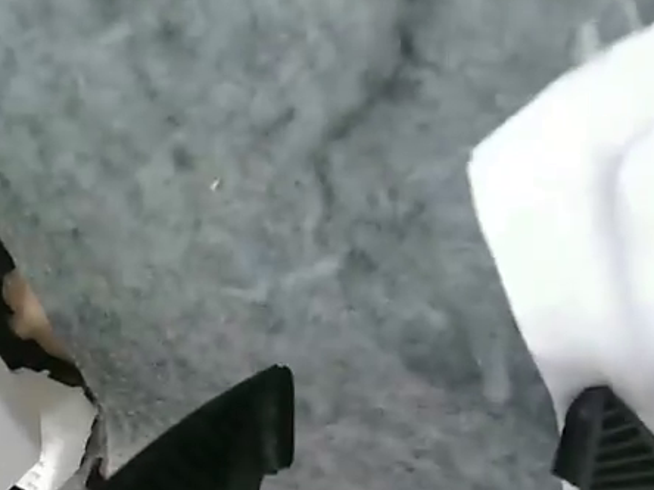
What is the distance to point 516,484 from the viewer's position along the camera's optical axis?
142 millimetres

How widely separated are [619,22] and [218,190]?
7.7 centimetres

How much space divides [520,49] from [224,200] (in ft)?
0.211

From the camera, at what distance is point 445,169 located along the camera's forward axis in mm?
111

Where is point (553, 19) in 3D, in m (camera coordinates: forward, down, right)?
(0.093, -0.031, 0.031)

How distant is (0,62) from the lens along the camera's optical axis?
0.473 feet

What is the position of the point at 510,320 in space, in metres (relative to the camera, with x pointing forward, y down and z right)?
(0.121, 0.014, 0.033)

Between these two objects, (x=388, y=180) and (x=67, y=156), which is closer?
(x=388, y=180)

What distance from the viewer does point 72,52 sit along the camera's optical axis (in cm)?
13.3

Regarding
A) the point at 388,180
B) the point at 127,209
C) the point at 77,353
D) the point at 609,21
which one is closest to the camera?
the point at 609,21

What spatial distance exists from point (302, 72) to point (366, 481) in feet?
0.337

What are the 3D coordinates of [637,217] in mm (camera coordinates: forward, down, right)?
(102, -4, 47)

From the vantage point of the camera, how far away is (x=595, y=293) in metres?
0.112

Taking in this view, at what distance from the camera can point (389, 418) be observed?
14.8 centimetres

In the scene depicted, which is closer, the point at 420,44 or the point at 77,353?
the point at 420,44

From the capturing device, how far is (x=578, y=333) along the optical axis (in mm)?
117

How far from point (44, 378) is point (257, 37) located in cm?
15.2

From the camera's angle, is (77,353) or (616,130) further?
(77,353)

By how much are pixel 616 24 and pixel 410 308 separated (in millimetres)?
61

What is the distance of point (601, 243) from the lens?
10.7cm

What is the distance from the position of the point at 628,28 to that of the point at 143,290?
0.118 meters

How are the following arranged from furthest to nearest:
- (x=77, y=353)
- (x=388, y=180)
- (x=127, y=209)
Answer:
(x=77, y=353), (x=127, y=209), (x=388, y=180)

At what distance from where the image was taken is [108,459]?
21.9cm
